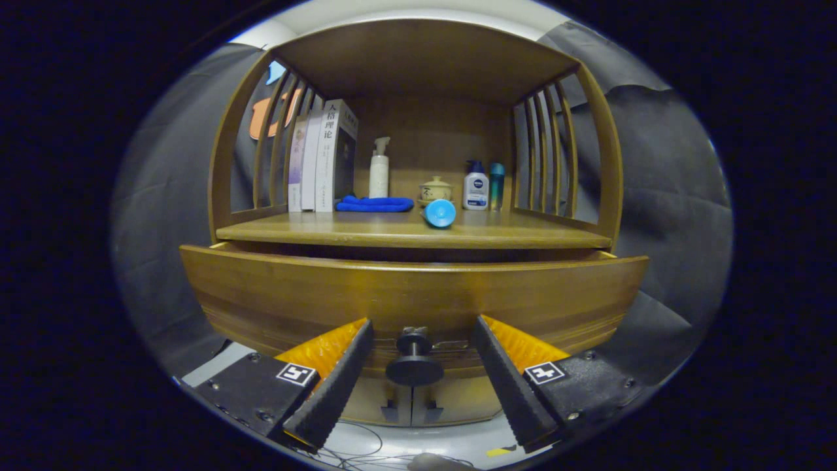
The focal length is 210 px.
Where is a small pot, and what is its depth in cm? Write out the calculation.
Position in the image: (434, 190)
Edges: (420, 188), (452, 188)
Size in the image = 452 - 420 = 32 px
Actual size ≈ 7.1 cm
Depth = focal length · actual size / size in the image = 210 · 7.1 / 32 = 46.6 cm
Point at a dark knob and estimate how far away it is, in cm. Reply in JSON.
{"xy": [414, 370], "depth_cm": 10.3}
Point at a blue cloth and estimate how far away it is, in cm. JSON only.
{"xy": [370, 205], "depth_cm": 38.2}
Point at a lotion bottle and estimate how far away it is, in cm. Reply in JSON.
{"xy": [379, 167], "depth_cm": 45.6}
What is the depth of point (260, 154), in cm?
24.6
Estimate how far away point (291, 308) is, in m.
0.138
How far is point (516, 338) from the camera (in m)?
0.106
